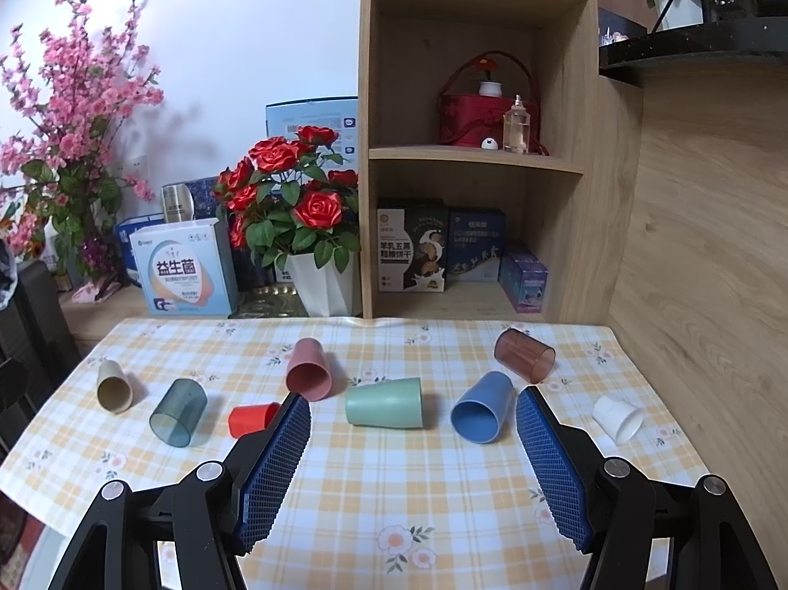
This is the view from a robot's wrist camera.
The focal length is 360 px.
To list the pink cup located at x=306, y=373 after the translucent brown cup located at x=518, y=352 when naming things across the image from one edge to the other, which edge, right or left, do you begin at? Right.
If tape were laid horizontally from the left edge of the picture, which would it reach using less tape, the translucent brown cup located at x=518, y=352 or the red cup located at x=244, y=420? The red cup.
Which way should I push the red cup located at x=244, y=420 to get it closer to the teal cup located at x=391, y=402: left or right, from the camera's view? Right.
